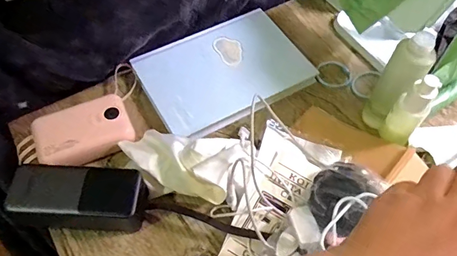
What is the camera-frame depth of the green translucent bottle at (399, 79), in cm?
44.5
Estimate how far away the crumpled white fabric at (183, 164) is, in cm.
43.6
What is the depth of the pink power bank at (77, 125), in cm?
46.8
